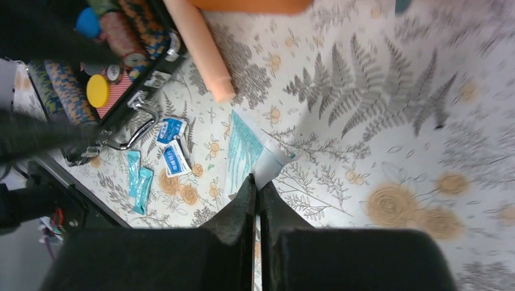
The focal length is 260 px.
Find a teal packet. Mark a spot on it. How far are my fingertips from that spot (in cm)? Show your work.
Where the fingertips would meet: pixel (258, 180), depth ≈ 14.9 cm
Teal packet: pixel (145, 172), depth ≈ 40.0 cm
Forward = object depth − fingertip depth = 40.0 − 14.9 = 25.1 cm
Right of the fingertips ≈ -17.4 cm
Down from the fingertips ≈ 1.8 cm
Total distance = √(forward² + right² + down²) = √(25.1² + (-17.4)² + 1.8²) = 30.6 cm
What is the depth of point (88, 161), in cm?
45.1
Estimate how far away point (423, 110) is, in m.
0.238
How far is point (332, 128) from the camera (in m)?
0.275
